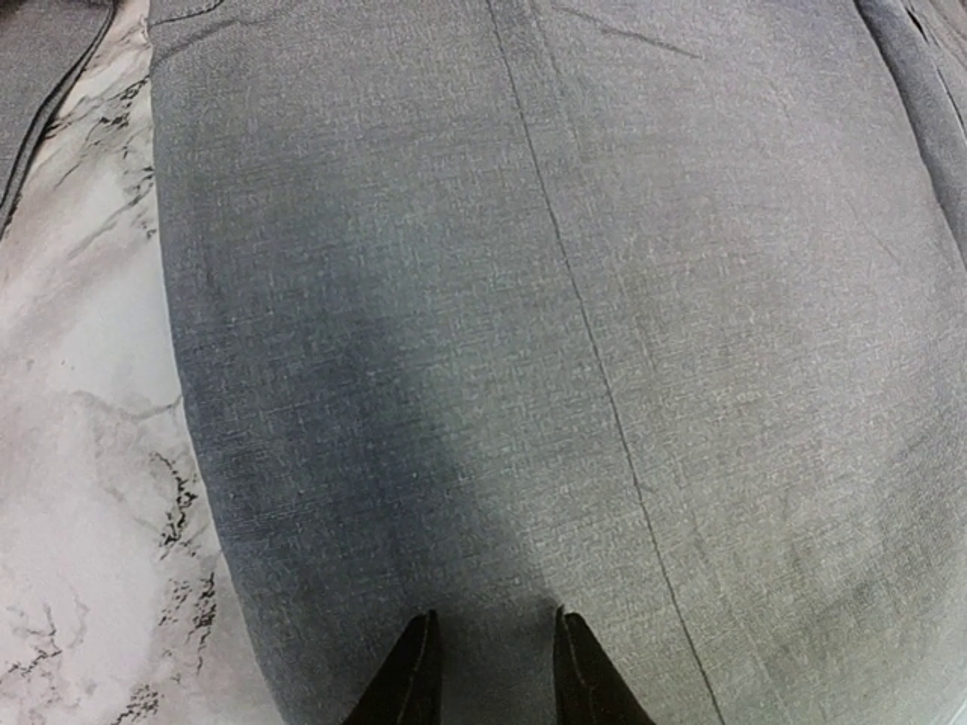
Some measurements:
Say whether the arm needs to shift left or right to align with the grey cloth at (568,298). Going by the photo, right.
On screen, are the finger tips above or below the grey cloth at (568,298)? The finger tips appear below the grey cloth at (568,298) in the photo.
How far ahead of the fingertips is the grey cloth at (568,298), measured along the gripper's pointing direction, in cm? 4.1 cm ahead.
